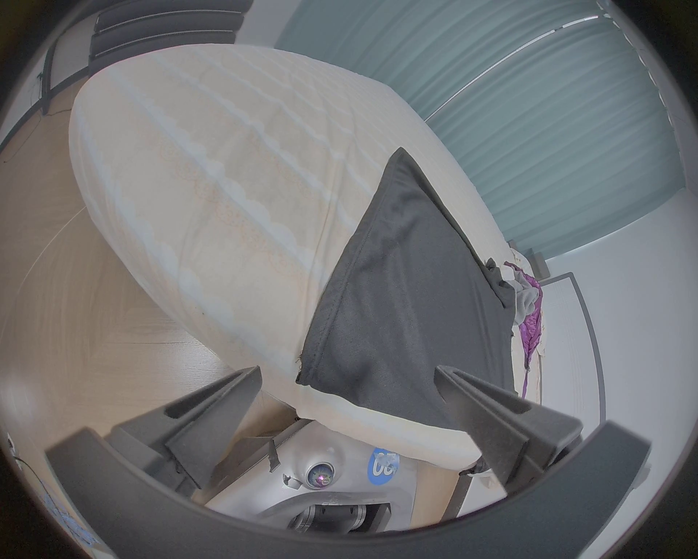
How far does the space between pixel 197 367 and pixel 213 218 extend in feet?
1.514

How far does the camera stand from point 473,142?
108.4cm

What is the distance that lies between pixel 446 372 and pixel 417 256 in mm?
188

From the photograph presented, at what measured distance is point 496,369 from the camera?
326 millimetres

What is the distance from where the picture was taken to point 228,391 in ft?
0.202

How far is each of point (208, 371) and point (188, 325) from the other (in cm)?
40.3

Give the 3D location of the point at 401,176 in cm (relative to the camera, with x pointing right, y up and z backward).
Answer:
(9.5, 18.4, -30.6)

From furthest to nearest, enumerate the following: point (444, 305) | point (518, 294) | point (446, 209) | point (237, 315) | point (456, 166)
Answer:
point (456, 166) > point (518, 294) > point (446, 209) > point (444, 305) > point (237, 315)

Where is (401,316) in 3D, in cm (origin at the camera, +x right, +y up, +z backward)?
(5.7, -3.9, -19.2)

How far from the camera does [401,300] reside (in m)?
0.200

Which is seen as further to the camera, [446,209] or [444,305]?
[446,209]

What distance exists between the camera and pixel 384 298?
7.27 inches

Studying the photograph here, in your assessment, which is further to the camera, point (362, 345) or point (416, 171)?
point (416, 171)

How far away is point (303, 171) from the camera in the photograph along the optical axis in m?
0.182

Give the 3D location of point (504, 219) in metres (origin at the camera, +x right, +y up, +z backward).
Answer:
(1.422, 0.535, -1.361)

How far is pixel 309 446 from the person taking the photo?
0.818ft

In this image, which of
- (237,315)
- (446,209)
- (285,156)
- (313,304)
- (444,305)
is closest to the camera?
(237,315)

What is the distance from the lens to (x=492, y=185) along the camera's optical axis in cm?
123.0

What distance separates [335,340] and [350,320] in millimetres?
22

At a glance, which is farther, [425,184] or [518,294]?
[518,294]

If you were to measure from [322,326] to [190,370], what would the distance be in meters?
0.471

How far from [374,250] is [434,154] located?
0.664 meters

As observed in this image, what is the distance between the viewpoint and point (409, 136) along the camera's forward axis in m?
0.487
